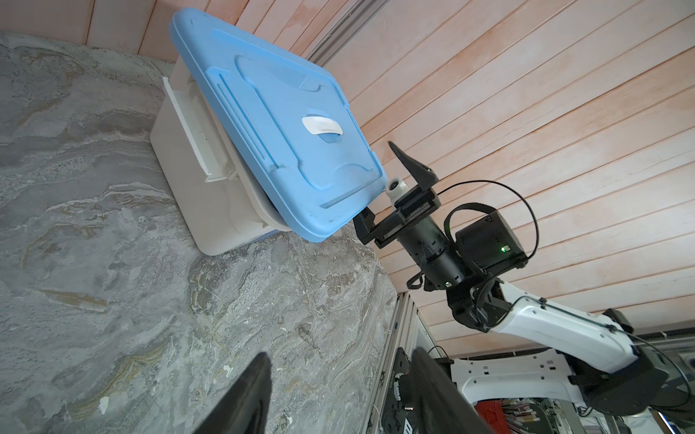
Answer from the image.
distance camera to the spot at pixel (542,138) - 582 mm.
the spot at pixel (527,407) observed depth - 782 mm.
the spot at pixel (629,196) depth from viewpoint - 555 mm.
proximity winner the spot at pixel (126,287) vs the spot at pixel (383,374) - The spot at pixel (126,287).
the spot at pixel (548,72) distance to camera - 539 mm.
